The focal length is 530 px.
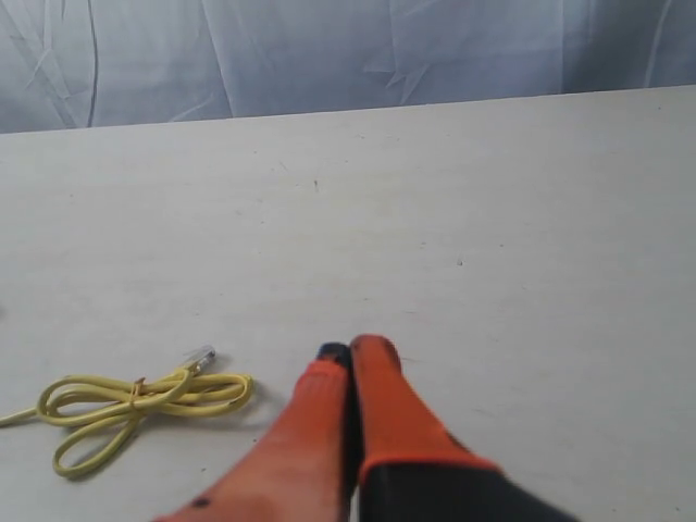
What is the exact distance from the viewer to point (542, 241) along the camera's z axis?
0.421 m

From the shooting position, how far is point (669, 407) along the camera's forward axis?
29.6cm

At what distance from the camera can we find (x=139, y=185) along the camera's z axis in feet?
1.819

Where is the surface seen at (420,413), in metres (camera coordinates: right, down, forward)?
(0.012, 0.028, 0.086)

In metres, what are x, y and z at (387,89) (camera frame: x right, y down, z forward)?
(0.058, -0.213, 0.762)

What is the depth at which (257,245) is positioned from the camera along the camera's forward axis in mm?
452

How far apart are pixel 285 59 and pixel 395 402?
0.719 metres

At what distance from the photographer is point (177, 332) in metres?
0.377

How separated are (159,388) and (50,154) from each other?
435 millimetres

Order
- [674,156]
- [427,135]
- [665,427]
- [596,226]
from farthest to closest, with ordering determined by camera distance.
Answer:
[427,135]
[674,156]
[596,226]
[665,427]

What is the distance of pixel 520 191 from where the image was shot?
48.0cm

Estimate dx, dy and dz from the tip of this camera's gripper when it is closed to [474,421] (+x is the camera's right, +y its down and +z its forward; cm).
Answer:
(6.9, 6.7, 17.9)

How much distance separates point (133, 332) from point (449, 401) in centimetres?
22.3

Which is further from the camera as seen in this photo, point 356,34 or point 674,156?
point 356,34

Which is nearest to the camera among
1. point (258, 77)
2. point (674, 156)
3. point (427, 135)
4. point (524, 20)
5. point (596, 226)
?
point (596, 226)

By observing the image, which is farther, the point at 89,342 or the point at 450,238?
the point at 450,238

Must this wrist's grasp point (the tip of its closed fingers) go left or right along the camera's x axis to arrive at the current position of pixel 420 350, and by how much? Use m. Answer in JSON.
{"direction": "right", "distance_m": 0.046}

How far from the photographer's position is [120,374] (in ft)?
1.148

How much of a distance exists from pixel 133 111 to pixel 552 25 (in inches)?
23.92

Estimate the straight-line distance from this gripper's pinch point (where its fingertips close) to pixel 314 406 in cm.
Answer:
3.3

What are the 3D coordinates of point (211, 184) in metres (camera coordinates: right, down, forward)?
(-0.137, -0.056, 0.543)

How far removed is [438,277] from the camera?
39.7cm

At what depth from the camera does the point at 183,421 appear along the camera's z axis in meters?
0.316

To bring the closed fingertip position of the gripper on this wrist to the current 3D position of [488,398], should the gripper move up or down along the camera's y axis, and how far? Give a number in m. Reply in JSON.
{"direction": "down", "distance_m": 0.058}

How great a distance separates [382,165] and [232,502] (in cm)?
49.3

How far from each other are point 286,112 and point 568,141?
1.344ft

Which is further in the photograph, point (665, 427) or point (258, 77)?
point (258, 77)
